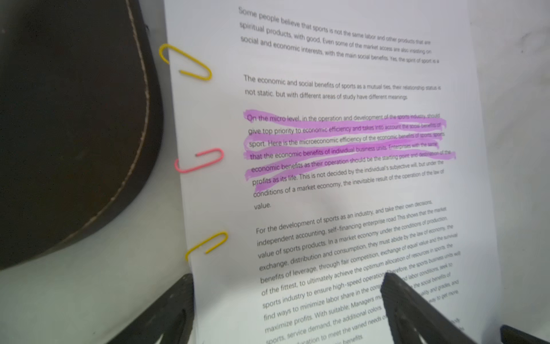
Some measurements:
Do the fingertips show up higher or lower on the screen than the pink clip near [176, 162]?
lower
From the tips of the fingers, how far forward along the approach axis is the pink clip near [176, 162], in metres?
0.024m
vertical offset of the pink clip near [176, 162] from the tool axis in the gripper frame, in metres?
up by 0.050m
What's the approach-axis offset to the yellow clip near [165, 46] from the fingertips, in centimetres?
4.6cm
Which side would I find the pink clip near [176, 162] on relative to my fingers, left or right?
left
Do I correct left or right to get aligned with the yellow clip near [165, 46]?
left
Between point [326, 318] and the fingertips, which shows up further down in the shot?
point [326, 318]
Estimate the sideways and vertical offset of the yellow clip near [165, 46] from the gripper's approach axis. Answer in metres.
left by 0.057m; up by 0.097m
